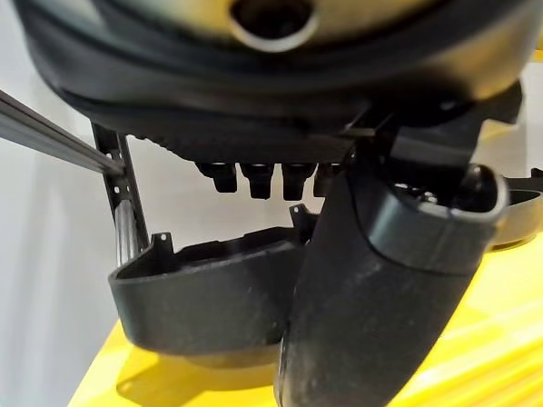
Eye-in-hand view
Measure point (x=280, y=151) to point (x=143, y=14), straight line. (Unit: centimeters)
4.5 cm
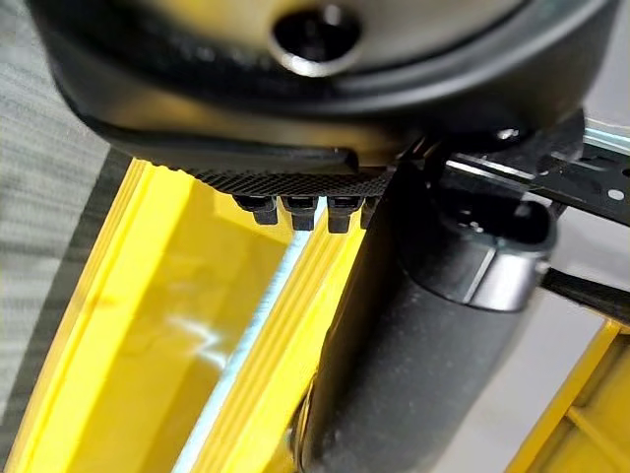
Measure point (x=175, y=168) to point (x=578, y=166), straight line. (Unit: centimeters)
32.5 cm
